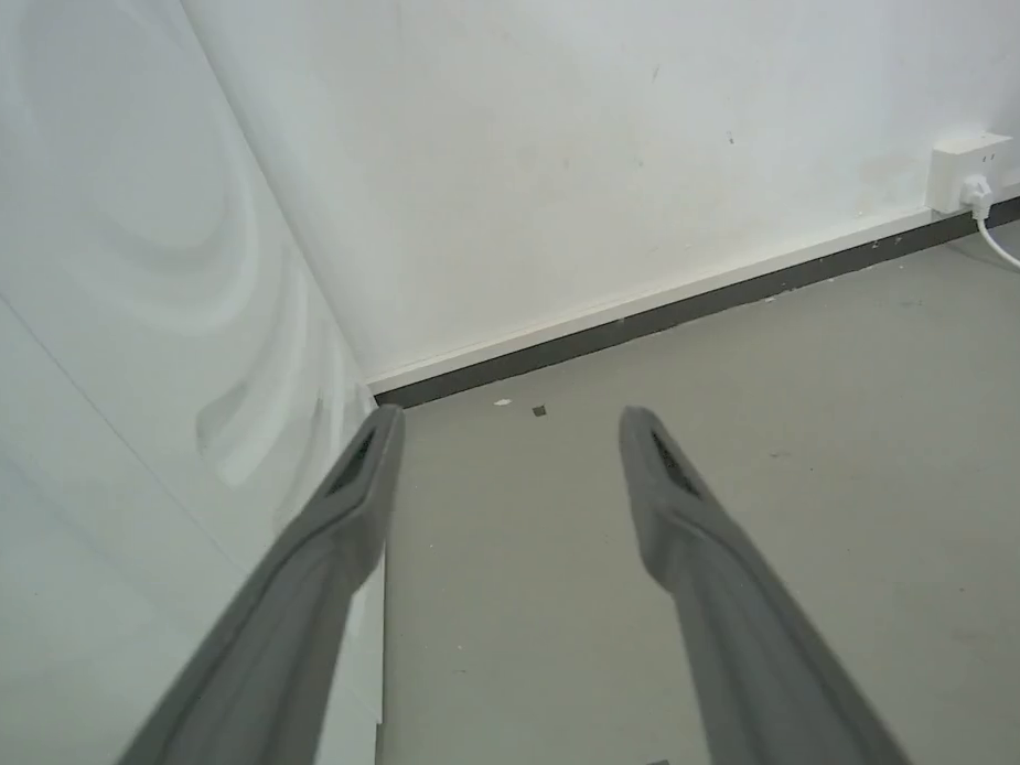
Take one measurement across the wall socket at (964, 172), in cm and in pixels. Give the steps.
Real span ≈ 9.6 cm
Edges: (931, 167), (1001, 179)
Span in pixels = sqrt((1001 - 931)^2 + (179 - 167)^2) = 71 px
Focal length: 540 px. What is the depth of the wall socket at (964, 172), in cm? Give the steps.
Depth = focal length * real span / span in pixels = 540 * 9.6 / 71 = 73.0 cm
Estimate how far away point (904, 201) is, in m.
0.79
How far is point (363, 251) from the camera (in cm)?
69.9
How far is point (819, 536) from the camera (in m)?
0.52
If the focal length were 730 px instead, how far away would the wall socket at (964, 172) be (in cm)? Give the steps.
Depth = focal length * real span / span in pixels = 730 * 9.6 / 71 = 98.7 cm
